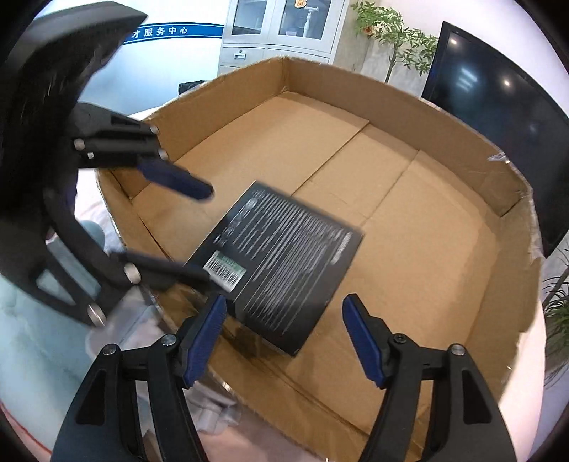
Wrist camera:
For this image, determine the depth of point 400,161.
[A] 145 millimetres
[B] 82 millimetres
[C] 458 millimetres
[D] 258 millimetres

D

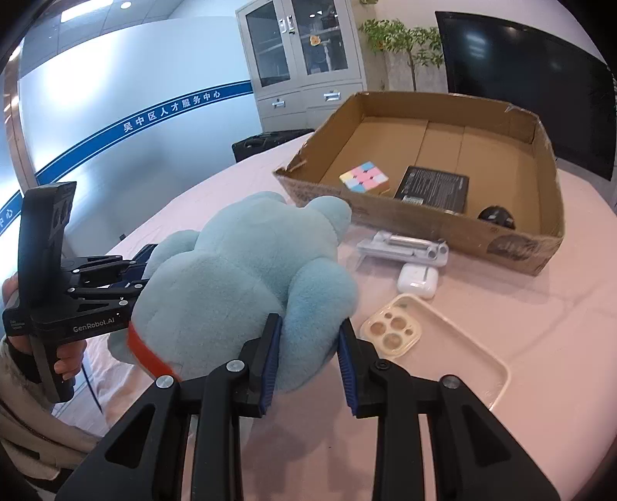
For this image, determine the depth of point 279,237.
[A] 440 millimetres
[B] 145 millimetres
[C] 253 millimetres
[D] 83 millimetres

B

